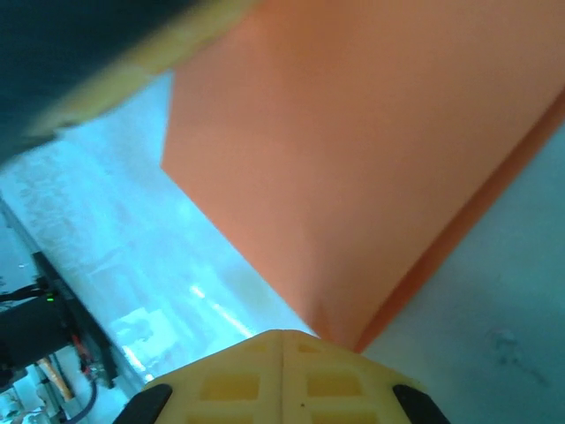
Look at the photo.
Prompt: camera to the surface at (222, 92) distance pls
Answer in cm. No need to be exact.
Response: About 10 cm

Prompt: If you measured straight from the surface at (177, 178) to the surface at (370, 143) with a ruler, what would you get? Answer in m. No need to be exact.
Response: About 0.08 m

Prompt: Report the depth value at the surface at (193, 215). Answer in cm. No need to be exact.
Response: About 13 cm

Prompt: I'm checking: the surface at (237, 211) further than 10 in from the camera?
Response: No

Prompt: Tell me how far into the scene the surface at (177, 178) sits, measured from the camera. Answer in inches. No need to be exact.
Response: About 5 in

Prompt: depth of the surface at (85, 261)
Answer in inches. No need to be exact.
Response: About 11 in

